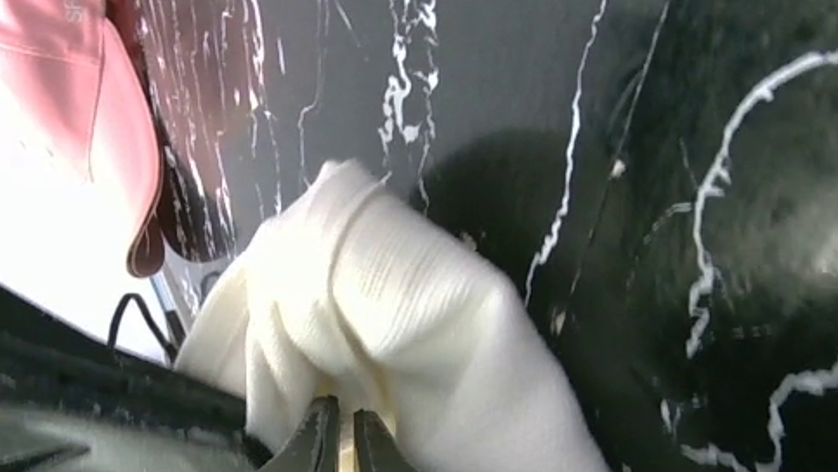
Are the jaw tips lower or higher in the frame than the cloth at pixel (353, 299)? lower
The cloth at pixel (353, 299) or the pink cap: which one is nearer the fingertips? the cloth
